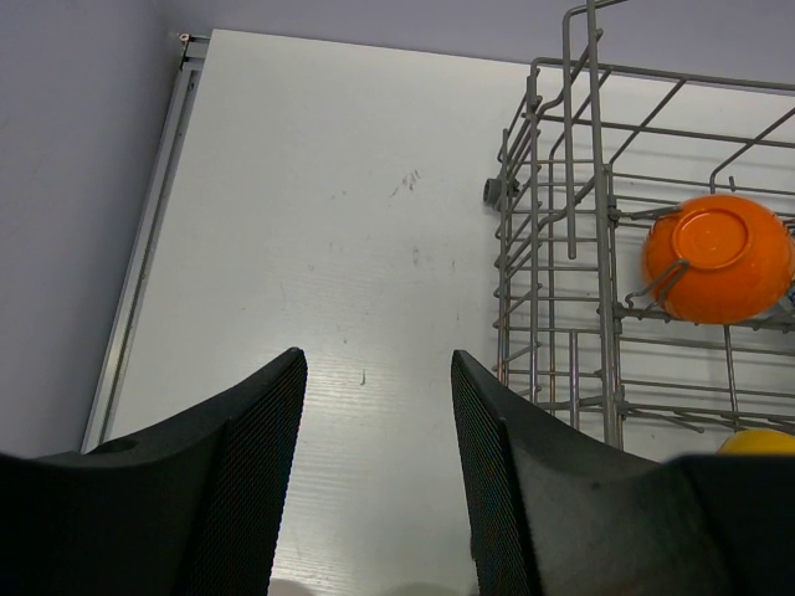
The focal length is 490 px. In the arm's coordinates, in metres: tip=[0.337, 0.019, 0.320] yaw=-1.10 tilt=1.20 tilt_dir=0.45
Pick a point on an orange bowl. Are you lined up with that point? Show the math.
Orange bowl: pixel (738, 248)
Spot straight below the gripper: (367, 427)
Gap right in the picture ≈ 0.284 m
Gap up in the picture ≈ 0.133 m
Picture right, in the arm's axes = (cos(yaw), sin(yaw)) = (cos(-1.10), sin(-1.10)) = (0.454, -0.891)
Picture up, in the arm's axes = (-sin(yaw), cos(yaw)) = (0.891, 0.454)
Move = gap right × picture right + gap up × picture up = 0.284 × (0.454, -0.891) + 0.133 × (0.891, 0.454) = (0.247, -0.193) m
Target = tip + move = (0.337, 0.019) + (0.247, -0.193) = (0.584, -0.174) m
Length of the move = √(0.247² + (-0.193)²) = 0.313 m
Lined up (within 0.02 m)? 0.313 ≥ 0.02, so no
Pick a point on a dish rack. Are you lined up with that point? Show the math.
Dish rack: pixel (553, 176)
Spot straight below the gripper: (367, 427)
Gap right in the picture ≈ 0.188 m
Gap up in the picture ≈ 0.262 m
Picture right, in the arm's axes = (cos(yaw), sin(yaw)) = (cos(-1.10), sin(-1.10)) = (0.454, -0.891)
Picture up, in the arm's axes = (-sin(yaw), cos(yaw)) = (0.891, 0.454)
Move = gap right × picture right + gap up × picture up = 0.188 × (0.454, -0.891) + 0.262 × (0.891, 0.454) = (0.319, -0.049) m
Target = tip + move = (0.337, 0.019) + (0.319, -0.049) = (0.656, -0.030) m
Length of the move = √(0.319² + (-0.049)²) = 0.323 m
Lined up (within 0.02 m)? 0.323 ≥ 0.02, so no
